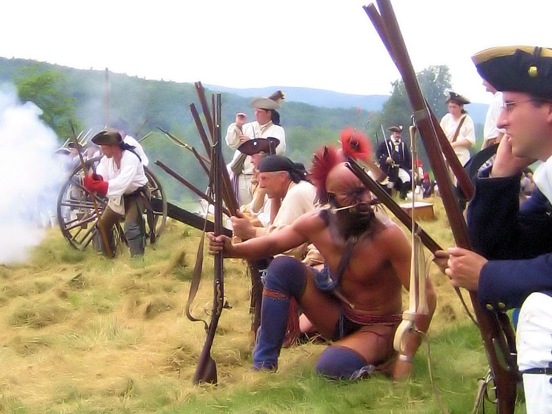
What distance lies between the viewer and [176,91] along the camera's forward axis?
2334cm

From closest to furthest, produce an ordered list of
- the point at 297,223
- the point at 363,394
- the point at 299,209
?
the point at 363,394, the point at 297,223, the point at 299,209

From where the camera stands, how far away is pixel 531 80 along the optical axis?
1.97 metres

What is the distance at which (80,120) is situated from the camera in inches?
629

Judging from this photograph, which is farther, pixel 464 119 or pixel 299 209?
pixel 464 119

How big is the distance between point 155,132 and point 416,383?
54.4 ft

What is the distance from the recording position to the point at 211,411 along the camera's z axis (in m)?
3.09

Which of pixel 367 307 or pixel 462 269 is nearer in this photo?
pixel 462 269

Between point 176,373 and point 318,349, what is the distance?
74cm

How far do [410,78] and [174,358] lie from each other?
7.90 feet

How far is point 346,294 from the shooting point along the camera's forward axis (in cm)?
361

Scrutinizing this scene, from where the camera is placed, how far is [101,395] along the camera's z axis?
3520 millimetres

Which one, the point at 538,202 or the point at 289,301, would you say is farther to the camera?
the point at 289,301

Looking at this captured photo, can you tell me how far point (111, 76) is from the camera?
22.3 m

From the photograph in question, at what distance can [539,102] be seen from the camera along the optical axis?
199 cm

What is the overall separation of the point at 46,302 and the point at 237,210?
237 centimetres

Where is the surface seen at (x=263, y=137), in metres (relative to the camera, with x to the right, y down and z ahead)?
(-0.13, -0.72, 7.90)

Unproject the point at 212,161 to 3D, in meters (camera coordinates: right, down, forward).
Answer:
(-0.29, -0.21, 3.47)

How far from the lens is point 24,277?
690cm

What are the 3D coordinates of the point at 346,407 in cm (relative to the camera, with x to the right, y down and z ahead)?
(28, 78, 297)

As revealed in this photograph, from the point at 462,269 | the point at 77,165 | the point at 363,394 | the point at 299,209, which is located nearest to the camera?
the point at 462,269

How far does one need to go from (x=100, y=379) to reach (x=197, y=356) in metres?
0.52

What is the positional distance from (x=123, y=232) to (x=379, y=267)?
4.97 metres
